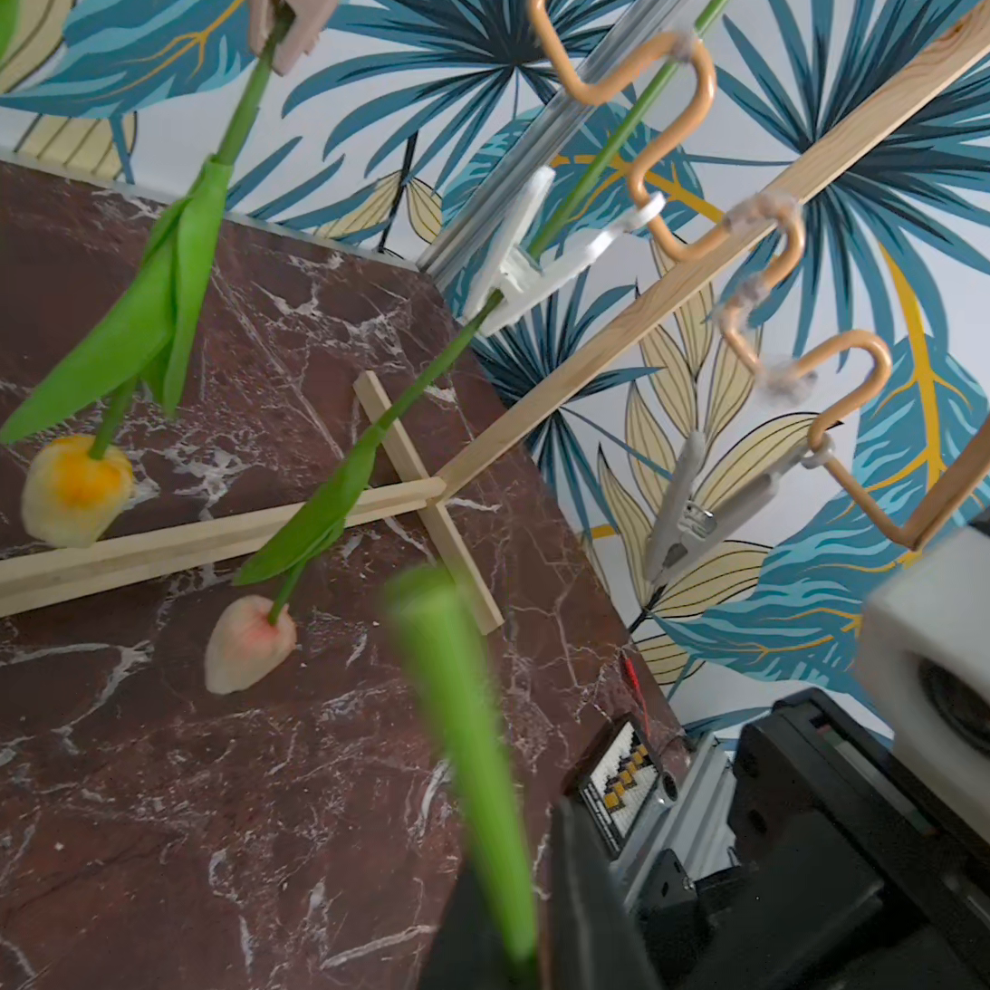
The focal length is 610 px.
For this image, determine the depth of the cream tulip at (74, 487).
23.8 centimeters.
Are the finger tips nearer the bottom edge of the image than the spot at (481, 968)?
No.
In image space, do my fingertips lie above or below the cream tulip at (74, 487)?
Below.
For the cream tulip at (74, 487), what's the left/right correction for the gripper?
Left by 17.7 centimeters.
